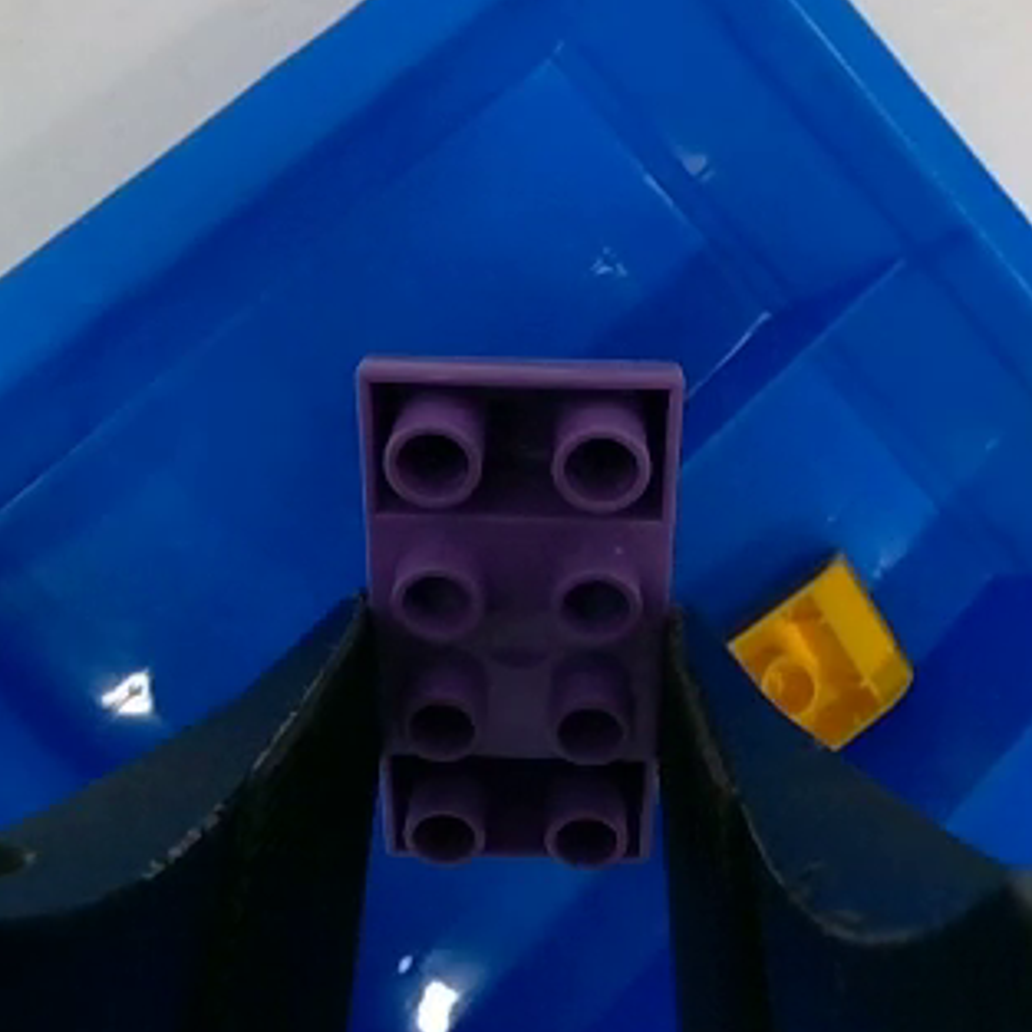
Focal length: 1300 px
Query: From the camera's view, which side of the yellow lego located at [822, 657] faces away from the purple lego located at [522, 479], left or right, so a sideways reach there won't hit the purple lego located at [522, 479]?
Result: right
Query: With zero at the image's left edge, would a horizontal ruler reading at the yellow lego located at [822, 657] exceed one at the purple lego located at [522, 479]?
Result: yes
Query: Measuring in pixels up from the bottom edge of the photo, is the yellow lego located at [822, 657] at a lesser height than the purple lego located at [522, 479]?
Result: yes
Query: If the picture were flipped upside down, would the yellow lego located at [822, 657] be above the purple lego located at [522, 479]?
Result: yes
